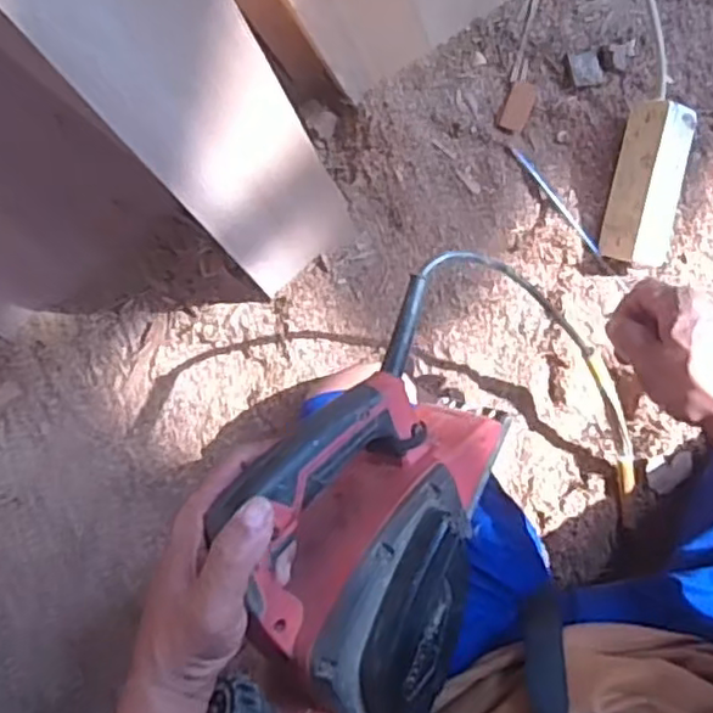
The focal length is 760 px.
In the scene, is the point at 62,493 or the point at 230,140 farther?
the point at 62,493

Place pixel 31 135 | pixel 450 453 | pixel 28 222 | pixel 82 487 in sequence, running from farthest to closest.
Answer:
pixel 82 487
pixel 28 222
pixel 31 135
pixel 450 453

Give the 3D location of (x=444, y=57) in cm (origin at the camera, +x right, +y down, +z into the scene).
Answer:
(8.7, -29.8, 71.7)

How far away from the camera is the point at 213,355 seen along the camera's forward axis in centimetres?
75.5

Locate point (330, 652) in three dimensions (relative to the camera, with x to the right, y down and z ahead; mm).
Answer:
(-11, 159, 460)

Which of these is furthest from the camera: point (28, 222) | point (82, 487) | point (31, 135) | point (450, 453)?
point (82, 487)

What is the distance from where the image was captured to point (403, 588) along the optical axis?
0.47 metres

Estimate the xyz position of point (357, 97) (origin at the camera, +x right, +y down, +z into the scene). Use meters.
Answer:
(0.000, -0.250, 0.710)

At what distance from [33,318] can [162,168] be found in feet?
1.01

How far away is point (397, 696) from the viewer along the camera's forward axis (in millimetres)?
467

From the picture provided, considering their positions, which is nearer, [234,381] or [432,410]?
[432,410]

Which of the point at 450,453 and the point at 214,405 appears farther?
the point at 214,405

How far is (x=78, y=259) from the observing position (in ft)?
2.47

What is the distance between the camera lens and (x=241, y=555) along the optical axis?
17.11 inches

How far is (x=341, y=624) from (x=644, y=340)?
261 millimetres

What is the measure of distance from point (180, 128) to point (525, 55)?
38.3 centimetres

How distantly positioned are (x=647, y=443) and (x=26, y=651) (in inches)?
22.82

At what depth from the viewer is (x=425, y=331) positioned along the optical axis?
0.72 meters

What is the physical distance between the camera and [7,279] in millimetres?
742

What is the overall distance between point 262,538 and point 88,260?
0.42 m

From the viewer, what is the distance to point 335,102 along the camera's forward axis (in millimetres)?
729

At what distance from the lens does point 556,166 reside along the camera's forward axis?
716 millimetres

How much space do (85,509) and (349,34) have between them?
19.49 inches
